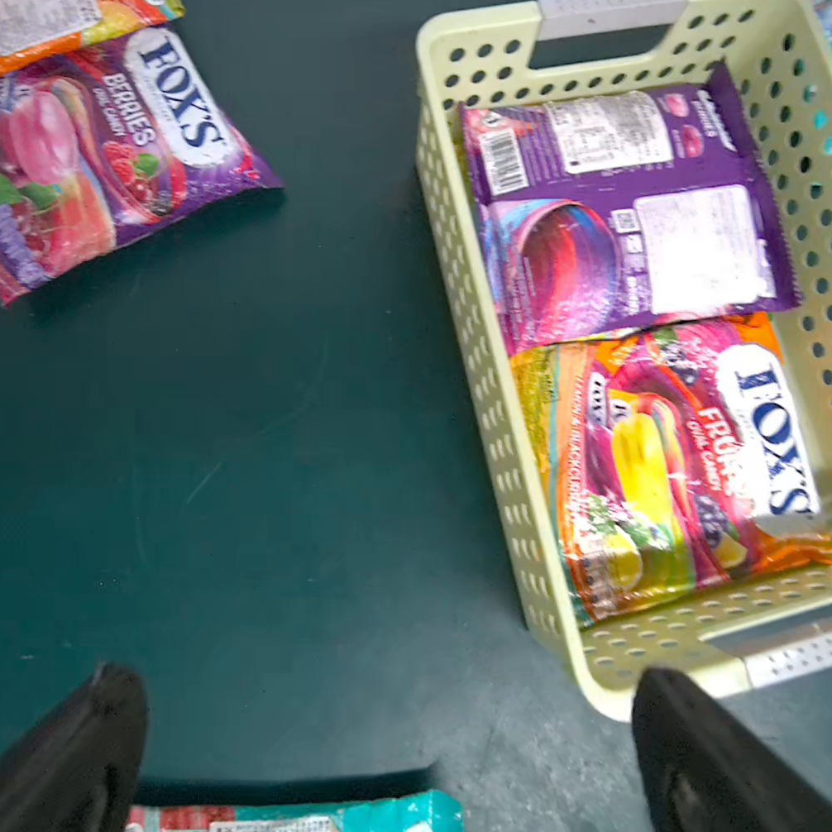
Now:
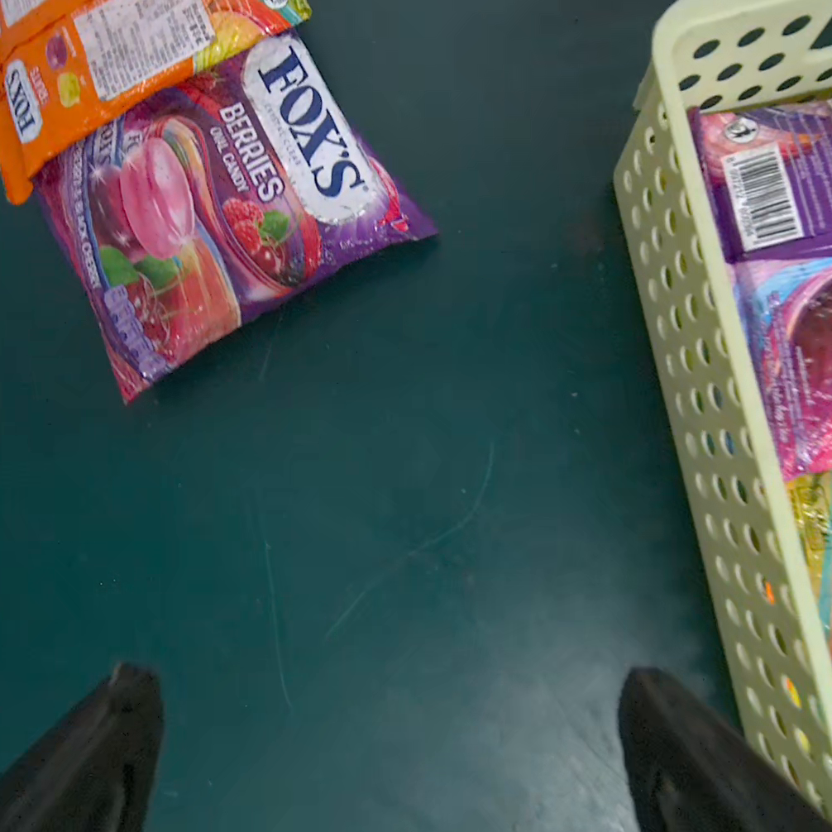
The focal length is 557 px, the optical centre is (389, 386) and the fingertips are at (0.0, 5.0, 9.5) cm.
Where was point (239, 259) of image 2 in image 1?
[115, 188]
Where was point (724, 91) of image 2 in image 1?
[479, 92]
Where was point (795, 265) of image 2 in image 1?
[523, 204]
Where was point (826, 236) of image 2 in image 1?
[541, 186]
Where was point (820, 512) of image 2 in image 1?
[548, 376]
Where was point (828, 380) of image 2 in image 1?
[544, 279]
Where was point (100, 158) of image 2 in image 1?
out of view
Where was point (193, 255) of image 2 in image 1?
[74, 184]
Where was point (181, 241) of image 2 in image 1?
[64, 173]
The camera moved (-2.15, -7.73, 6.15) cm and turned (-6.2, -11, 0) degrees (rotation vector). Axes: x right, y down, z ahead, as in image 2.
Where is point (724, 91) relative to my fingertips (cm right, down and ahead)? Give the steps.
Same point in image 1: (479, 92)
Lens distortion: small
With the camera's turn undone = (479, 92) rotated by (6.2, 11, 0) degrees = (604, -9)
Shift in x = 604 - 724 = -120 px
Pixels from centre = 604 - 389 = 215 px
Depth = (focal length · move right - pixels from centre · move ahead) / shift = (557 · (-2.15) - 215 · 6.15) / (-120) = (-1197.55 - 1322.25) / (-120) = -2519.8 / (-120) = 21.0 cm
Right of the camera ≈ 12.7 cm
Down from the camera ≈ -10.4 cm
From the fingertips = (right, down, depth) - fingertips = (12.7, -10.4, 21.0) - (0.0, 5.0, 9.5) = (12.7, -15.4, 11.5) cm
Would closing now pinch that exact spot? no
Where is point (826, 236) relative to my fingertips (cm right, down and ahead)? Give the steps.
Same point in image 1: (541, 186)
Lens distortion: small
With the camera's turn undone = (541, 186) rotated by (6.2, 11, 0) degrees = (675, 96)
Shift in x = 675 - 826 = -151 px
Pixels from centre = 675 - 389 = 286 px
Depth = (focal length · move right - pixels from centre · move ahead) / shift = (557 · (-2.15) - 286 · 6.15) / (-151) = (-1197.55 - 1758.9) / (-151) = -2956.45 / (-151) = 19.6 cm
Right of the camera ≈ 15.4 cm
Down from the camera ≈ -5.0 cm
From the fingertips = (right, down, depth) - fingertips = (15.4, -5.0, 19.6) - (0.0, 5.0, 9.5) = (15.4, -10.0, 10.1) cm
Would closing now pinch that exact spot? no
